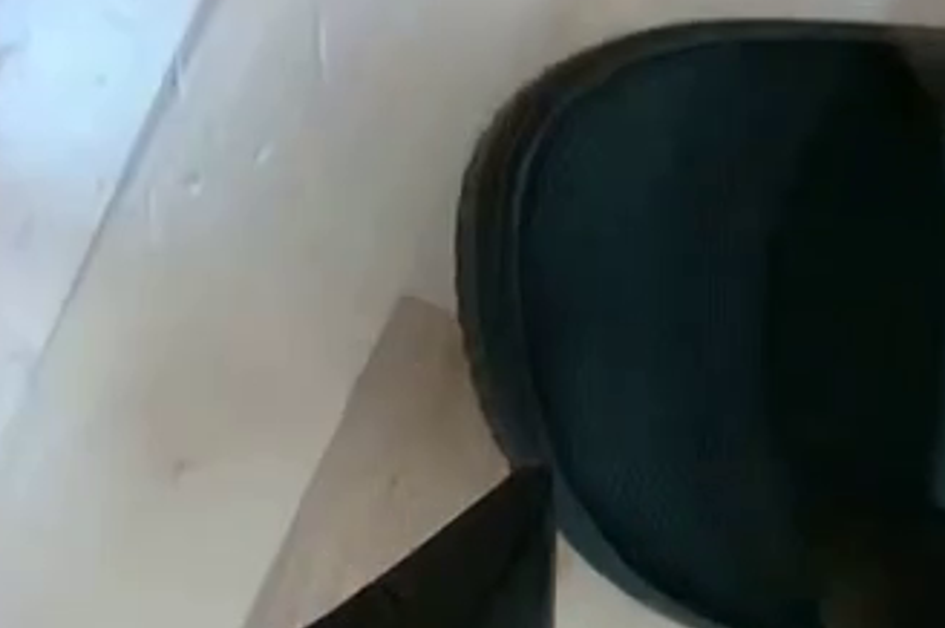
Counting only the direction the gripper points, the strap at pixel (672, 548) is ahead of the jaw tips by 22 mm.
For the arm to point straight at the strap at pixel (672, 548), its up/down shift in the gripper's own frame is 20 mm down.
